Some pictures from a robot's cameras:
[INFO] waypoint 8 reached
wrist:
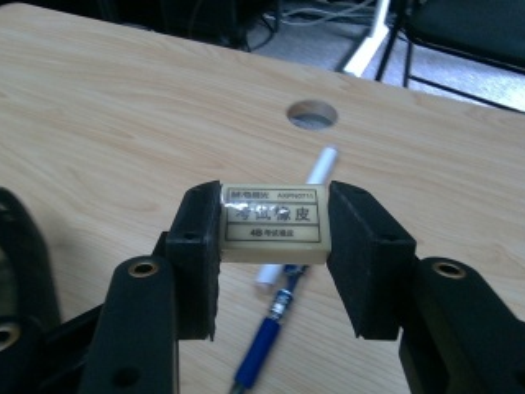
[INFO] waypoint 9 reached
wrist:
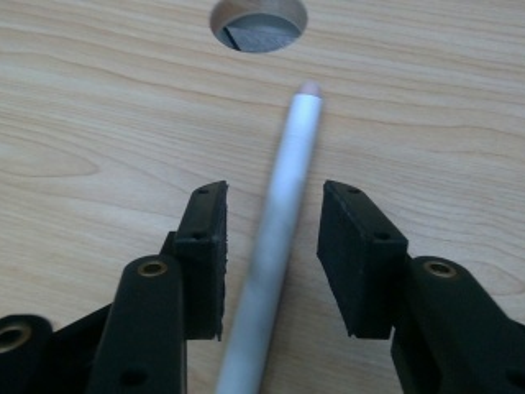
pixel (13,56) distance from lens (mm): 172
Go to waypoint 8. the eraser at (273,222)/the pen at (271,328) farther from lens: pen
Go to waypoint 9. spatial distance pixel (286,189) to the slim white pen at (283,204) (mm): 6
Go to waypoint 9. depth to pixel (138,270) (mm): 68
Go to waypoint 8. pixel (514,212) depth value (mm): 275
